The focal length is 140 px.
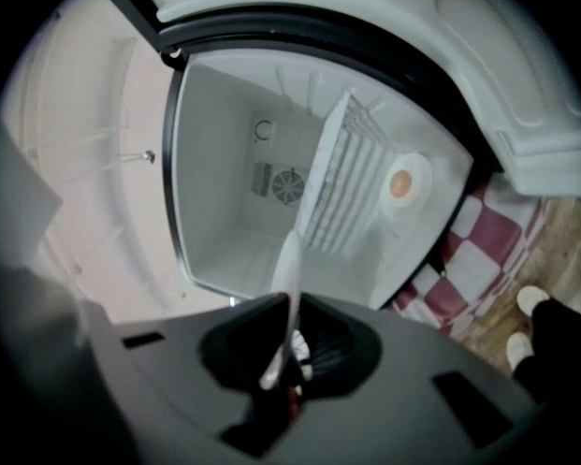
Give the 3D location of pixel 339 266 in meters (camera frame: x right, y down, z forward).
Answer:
(0.147, 0.103, 0.411)

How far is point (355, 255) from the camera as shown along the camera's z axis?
16.49 inches

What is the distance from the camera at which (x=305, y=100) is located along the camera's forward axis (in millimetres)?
173

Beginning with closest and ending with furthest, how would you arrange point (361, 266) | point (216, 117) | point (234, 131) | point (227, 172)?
point (216, 117)
point (234, 131)
point (227, 172)
point (361, 266)

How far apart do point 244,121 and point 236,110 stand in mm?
50

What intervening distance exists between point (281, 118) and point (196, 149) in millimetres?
203

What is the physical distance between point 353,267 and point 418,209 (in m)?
0.253

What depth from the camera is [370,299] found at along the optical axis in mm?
294

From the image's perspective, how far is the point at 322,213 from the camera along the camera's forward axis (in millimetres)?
387

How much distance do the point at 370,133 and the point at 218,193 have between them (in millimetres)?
354

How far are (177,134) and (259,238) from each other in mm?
331

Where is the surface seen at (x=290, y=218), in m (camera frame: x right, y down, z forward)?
(0.000, -0.040, 0.394)

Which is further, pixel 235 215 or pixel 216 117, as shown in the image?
pixel 235 215

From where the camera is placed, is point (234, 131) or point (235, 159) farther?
point (235, 159)

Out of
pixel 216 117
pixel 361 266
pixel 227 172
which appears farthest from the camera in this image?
pixel 361 266

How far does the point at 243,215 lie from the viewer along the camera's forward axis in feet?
1.307

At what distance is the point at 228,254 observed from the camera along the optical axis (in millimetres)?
335

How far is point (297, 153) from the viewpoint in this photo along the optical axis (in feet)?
1.002

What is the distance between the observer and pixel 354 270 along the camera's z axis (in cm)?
39.7

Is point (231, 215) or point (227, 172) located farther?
point (231, 215)

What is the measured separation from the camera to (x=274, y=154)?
1.015 feet

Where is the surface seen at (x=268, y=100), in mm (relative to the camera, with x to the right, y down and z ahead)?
(-41, -237, 194)

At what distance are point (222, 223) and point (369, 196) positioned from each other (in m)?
0.400
